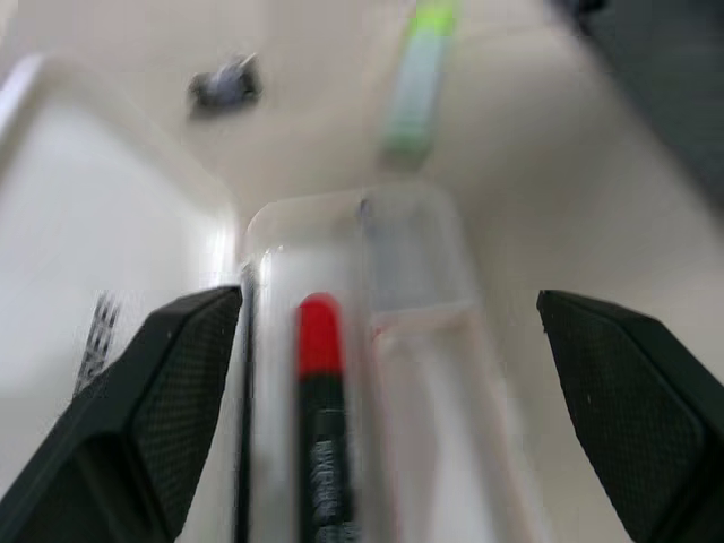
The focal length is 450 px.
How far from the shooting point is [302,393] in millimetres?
153

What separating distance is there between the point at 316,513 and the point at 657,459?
0.10 meters

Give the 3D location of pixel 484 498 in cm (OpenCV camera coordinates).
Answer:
(3.8, 6.7, 13.3)

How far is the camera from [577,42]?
9.56 inches

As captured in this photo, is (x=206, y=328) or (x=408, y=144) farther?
(x=408, y=144)

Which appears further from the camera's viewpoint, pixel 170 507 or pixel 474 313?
pixel 474 313

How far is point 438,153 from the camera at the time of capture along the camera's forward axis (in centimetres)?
20.6

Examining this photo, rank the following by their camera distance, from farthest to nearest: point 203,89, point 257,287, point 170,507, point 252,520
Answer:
point 203,89
point 257,287
point 252,520
point 170,507

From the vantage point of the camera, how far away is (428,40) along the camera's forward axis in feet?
0.84

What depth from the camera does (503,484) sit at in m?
0.13

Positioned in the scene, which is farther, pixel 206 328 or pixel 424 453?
pixel 424 453

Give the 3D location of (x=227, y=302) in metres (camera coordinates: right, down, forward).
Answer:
(-0.028, 0.006, 0.093)

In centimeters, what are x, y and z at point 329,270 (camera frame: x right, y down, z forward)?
(-1.2, -0.2, 18.2)

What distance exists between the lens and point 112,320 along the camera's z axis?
12.9 cm

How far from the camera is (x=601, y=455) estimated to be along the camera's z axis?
0.248ft

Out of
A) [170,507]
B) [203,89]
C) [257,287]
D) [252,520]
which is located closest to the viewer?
[170,507]

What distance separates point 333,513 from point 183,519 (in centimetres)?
7.2

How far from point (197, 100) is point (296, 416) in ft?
0.63

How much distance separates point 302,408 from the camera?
0.15 m

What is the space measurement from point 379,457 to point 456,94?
17.9cm

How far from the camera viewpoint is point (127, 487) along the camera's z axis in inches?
2.37

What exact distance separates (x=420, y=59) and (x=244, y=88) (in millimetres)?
99

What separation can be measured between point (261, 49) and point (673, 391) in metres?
0.28
